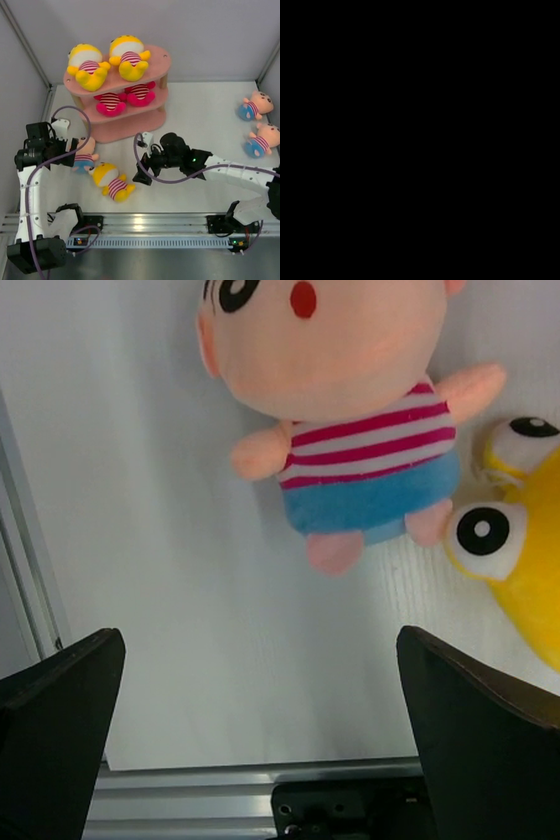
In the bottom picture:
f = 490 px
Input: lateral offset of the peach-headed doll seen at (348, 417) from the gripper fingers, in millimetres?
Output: Right by 40 millimetres
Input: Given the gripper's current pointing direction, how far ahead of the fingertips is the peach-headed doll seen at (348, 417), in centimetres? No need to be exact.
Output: ~11 centimetres
